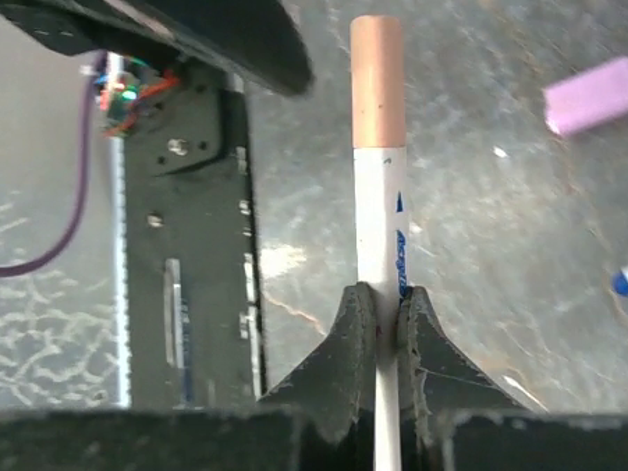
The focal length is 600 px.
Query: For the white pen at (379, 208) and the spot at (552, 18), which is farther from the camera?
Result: The spot at (552, 18) is the farther one.
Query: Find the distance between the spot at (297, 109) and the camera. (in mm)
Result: Somewhere near 371 mm.
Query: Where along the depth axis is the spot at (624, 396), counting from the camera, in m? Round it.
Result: I'd say 0.24 m.
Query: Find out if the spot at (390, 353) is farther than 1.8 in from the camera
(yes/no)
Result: yes
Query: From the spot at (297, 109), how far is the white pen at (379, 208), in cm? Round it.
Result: roughly 24 cm
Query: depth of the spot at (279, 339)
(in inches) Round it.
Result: I'd estimate 14 in.
